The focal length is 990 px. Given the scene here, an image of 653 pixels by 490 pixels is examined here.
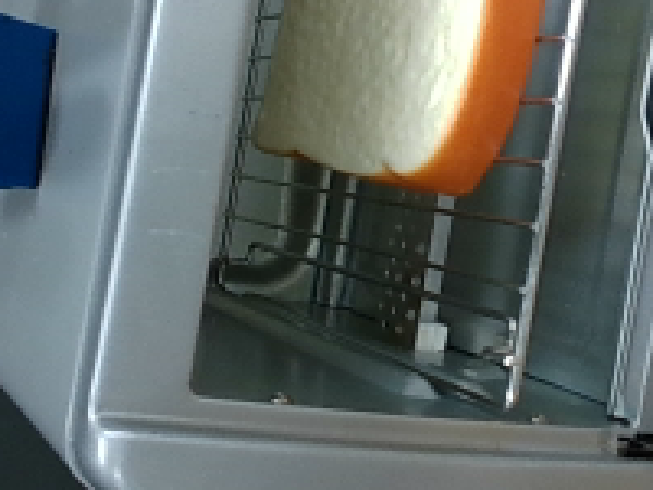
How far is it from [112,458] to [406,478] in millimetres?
76

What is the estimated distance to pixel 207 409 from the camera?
0.253 meters

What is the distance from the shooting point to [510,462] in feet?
0.907

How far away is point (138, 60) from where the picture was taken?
0.814 ft

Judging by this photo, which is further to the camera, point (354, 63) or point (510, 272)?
point (510, 272)

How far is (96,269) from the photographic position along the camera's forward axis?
25.3cm

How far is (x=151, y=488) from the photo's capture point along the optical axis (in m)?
0.246

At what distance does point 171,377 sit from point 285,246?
0.228 m

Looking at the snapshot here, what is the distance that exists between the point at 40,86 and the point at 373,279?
141 millimetres

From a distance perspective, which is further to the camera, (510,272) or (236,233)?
(236,233)

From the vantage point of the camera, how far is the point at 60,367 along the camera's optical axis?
0.267 meters

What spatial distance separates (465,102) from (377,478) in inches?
4.19

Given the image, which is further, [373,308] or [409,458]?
[373,308]

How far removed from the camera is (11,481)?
688 millimetres

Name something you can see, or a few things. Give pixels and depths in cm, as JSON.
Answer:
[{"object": "toast", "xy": [396, 24], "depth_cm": 31.1}, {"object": "oven", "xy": [119, 269], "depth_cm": 24.7}, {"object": "rack", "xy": [478, 236], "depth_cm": 39.1}]

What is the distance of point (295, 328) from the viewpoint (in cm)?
37.3

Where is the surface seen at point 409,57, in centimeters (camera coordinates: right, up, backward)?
(2.6, 5.8, -30.3)

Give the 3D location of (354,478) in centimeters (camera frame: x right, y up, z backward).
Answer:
(0.7, -6.0, -26.0)
